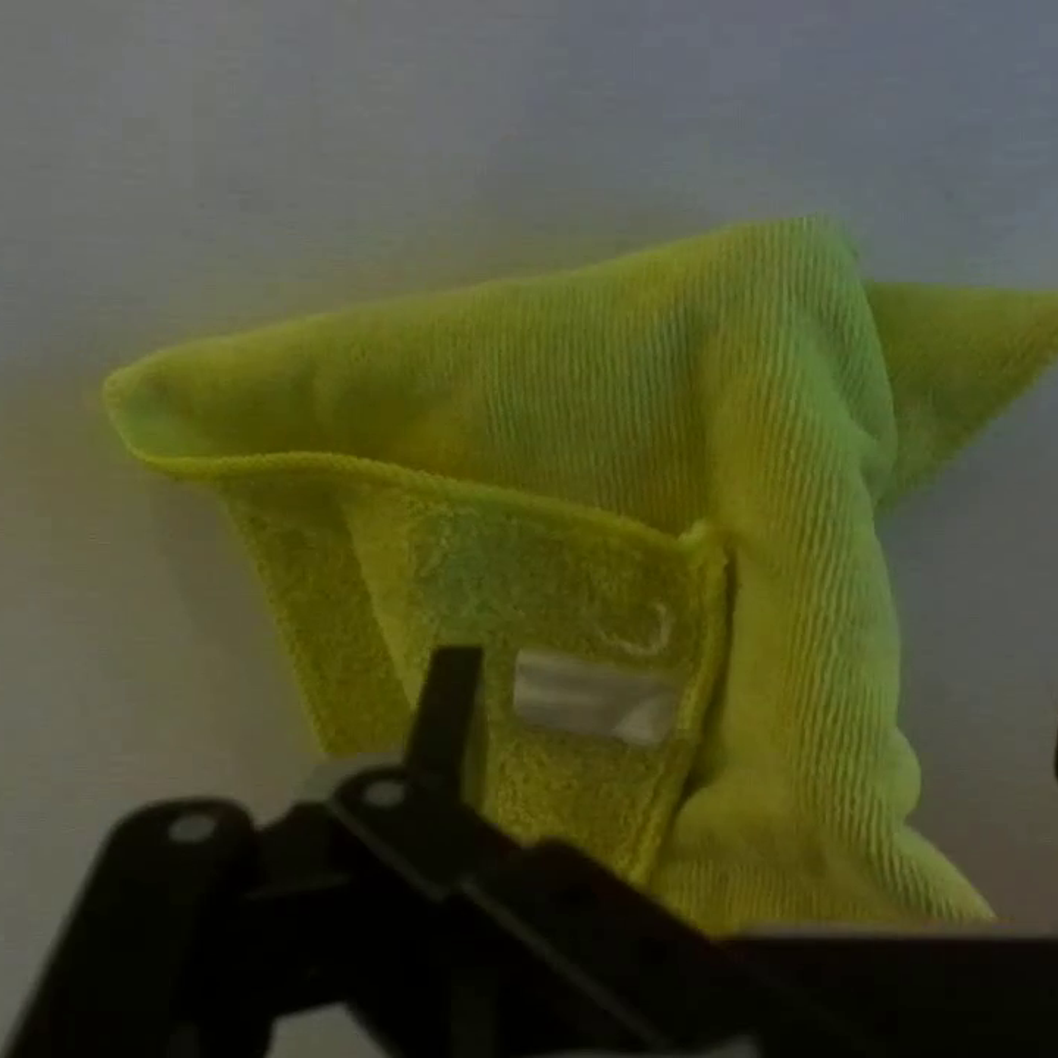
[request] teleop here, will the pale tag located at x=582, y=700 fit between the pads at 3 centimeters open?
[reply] yes
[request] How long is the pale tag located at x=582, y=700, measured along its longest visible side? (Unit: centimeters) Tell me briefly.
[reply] My estimate is 4.0 centimeters.
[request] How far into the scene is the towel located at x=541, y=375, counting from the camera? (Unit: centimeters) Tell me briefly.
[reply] Around 24.7 centimeters.
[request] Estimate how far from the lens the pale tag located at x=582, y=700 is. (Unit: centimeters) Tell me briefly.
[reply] The depth is 26.7 centimeters.
